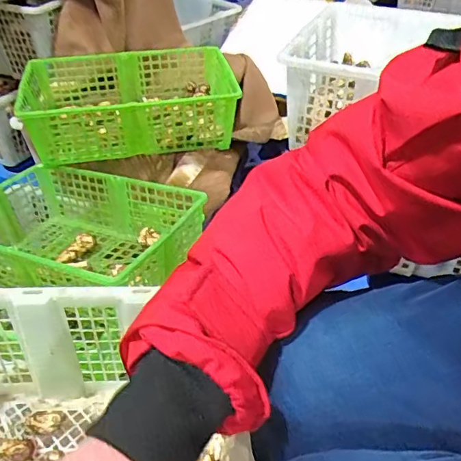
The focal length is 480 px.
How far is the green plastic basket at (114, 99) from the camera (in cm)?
82.0
